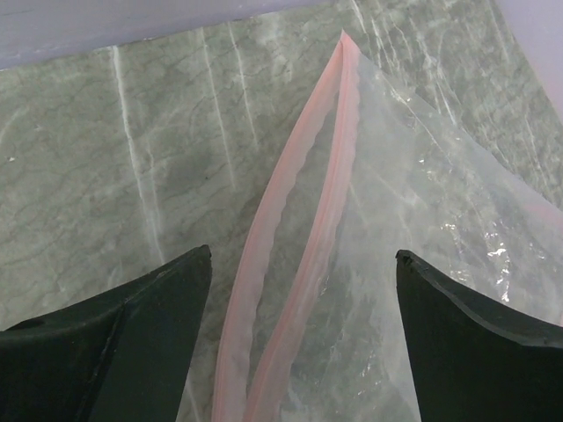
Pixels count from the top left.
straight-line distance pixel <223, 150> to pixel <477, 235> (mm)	179
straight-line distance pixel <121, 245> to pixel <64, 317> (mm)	91
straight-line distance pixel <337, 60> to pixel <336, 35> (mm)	20
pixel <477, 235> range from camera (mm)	251
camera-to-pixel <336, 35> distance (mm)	245
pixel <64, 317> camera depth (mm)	83
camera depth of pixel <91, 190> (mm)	171
